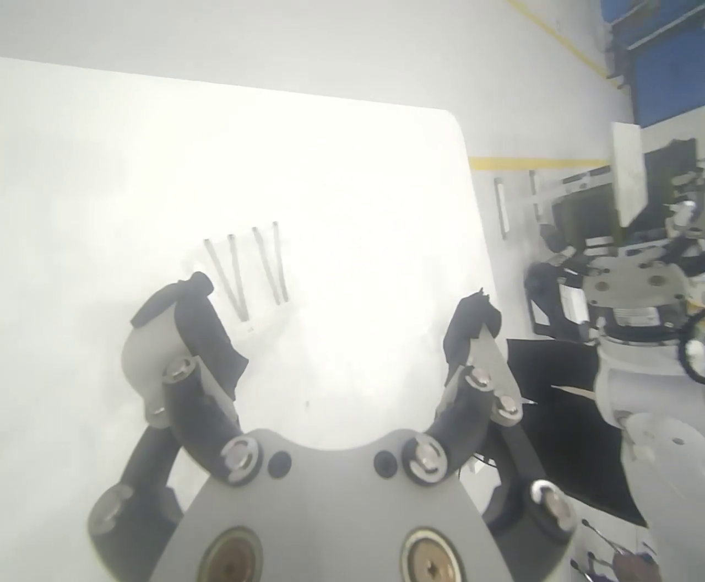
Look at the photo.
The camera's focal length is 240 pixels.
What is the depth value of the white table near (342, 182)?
I'd say 0.354 m.
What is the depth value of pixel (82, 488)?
I'd say 0.203 m.
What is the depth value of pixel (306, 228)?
I'd say 0.321 m.
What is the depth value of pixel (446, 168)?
I'd say 0.489 m.
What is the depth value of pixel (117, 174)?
I'd say 0.224 m.
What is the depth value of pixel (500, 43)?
I'd say 2.025 m.
